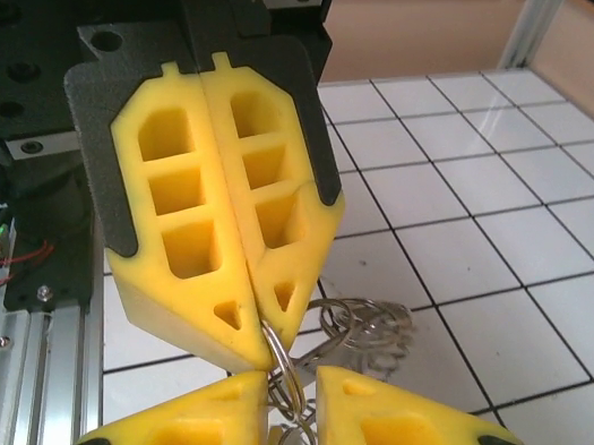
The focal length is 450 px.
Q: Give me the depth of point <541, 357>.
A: around 39.7 centimetres
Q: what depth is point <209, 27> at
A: around 9.6 centimetres
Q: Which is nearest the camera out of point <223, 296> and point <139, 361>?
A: point <223, 296>
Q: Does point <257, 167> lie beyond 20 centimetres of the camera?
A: no
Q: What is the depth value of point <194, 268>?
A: around 10.0 centimetres
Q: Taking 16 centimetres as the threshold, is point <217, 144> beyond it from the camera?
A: no
